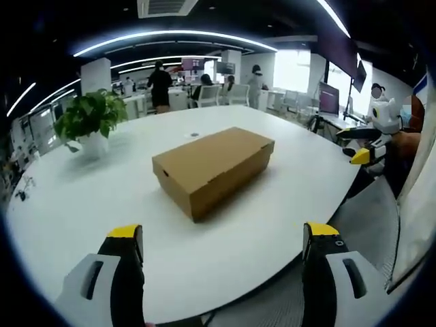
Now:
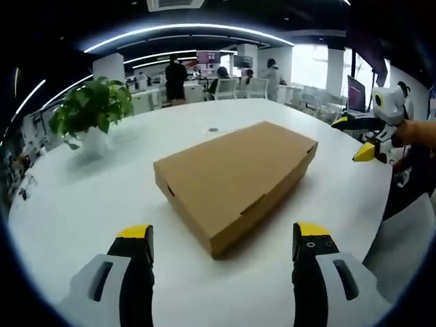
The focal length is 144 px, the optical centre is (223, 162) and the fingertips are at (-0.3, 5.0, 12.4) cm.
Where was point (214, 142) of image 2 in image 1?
[195, 142]
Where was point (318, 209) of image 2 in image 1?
[275, 192]
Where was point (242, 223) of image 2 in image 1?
[211, 191]
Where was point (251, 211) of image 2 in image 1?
[214, 182]
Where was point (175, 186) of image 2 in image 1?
[168, 168]
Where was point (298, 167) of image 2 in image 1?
[252, 158]
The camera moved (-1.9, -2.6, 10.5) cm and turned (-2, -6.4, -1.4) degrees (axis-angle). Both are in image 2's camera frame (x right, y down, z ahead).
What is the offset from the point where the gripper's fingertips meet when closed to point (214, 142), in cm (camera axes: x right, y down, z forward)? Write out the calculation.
In image 1: (195, 142)
Lens distortion: small
Without the rotation = (195, 142) rotated by (2, 6.4, 1.4) degrees = (212, 137)
Shift in y = 137 - 142 = -5 px, too small to triangulate
Depth by eye: about 26.0 cm
Right of the camera: about -1.5 cm
Down from the camera: about -3.7 cm
Offset = (right, down, depth) - fingertips = (-1.5, -3.7, 26.0) - (-0.3, 5.0, 12.4) = (-1.2, -8.7, 13.6) cm
Between the fingers? no
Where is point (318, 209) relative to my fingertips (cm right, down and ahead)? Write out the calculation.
In image 1: (275, 192)
Lens distortion: too large to triangulate
Depth by eye: about 23.3 cm
Right of the camera: about 19.2 cm
Down from the camera: about 9.4 cm
Offset = (right, down, depth) - fingertips = (19.2, 9.4, 23.3) - (-0.3, 5.0, 12.4) = (19.5, 4.4, 10.9) cm
Between the fingers? no
